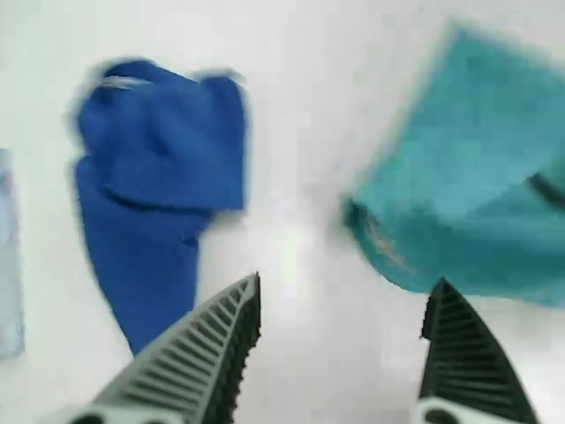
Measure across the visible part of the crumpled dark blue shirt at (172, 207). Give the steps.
Physical span: about 13.2 cm
Edge pixels: (78, 205), (241, 209)
Span in pixels = sqrt((241 - 78)^2 + (209 - 205)^2) = 163 px
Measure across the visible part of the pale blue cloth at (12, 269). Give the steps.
Physical span: about 17.1 cm
Edge pixels: (12, 183), (12, 358)
Span in pixels = 358 - 183 = 175 px
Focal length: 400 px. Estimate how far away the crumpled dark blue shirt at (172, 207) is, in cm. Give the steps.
Distance = focal length * physical span / span in pixels = 400 * 13.2 / 163 = 32.4 cm
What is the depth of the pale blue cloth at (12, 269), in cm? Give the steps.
Distance = focal length * physical span / span in pixels = 400 * 17.1 / 175 = 39.1 cm
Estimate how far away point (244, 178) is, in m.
0.302
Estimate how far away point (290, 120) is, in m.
0.306
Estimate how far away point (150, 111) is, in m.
0.303
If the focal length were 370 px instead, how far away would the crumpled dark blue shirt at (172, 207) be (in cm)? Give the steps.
Distance = focal length * physical span / span in pixels = 370 * 13.2 / 163 = 30.0 cm
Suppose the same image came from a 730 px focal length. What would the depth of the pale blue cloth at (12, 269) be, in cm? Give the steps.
Distance = focal length * physical span / span in pixels = 730 * 17.1 / 175 = 71.3 cm
